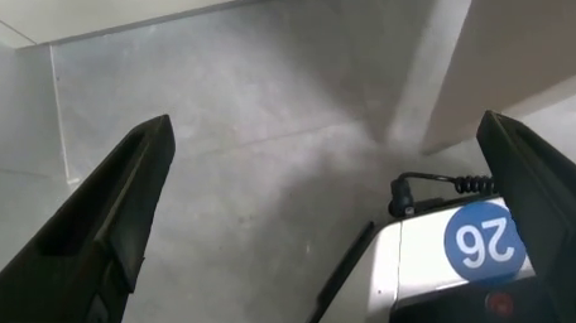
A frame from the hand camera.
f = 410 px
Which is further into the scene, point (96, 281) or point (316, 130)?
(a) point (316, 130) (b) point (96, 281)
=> (a)
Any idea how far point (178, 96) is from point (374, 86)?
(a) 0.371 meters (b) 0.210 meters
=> (a)
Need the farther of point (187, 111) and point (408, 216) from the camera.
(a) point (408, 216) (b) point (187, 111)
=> (b)
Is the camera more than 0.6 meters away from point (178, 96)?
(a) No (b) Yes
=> (b)
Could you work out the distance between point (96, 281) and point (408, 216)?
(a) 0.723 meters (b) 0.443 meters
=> (b)
